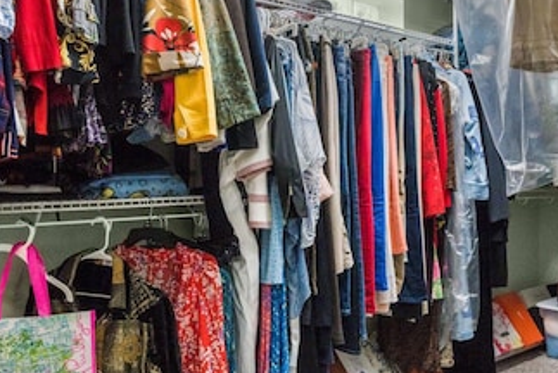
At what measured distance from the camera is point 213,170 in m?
1.89

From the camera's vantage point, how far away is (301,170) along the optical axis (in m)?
1.88

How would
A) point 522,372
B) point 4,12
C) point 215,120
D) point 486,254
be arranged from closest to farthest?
point 4,12 < point 215,120 < point 486,254 < point 522,372

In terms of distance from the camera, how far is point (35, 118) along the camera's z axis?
1.53 meters

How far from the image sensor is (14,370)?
5.33ft

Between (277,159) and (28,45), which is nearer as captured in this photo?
(28,45)

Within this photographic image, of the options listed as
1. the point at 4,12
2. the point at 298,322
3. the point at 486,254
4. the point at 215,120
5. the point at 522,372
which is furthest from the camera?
the point at 522,372

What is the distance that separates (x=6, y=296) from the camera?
1.99 m

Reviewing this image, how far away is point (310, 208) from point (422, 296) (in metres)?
0.66

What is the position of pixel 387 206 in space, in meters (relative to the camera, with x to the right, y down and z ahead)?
(0.41, 0.08, 2.13)

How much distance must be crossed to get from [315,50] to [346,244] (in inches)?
27.6

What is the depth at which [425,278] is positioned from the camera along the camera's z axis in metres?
2.23

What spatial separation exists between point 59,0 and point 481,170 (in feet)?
5.49

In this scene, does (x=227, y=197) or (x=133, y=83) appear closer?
(x=133, y=83)

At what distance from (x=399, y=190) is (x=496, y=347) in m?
1.47

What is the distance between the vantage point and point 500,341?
10.3 feet

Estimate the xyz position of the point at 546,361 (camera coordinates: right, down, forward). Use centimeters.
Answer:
(155, 101, 317)

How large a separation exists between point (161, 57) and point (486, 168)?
1.45m

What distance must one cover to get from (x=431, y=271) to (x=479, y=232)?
0.36 m

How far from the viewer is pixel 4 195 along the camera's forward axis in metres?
1.71

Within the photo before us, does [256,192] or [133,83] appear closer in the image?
[133,83]

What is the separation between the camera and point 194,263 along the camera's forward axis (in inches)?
72.9

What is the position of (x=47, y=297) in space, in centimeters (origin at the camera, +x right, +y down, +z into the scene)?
(-65, 32, 172)
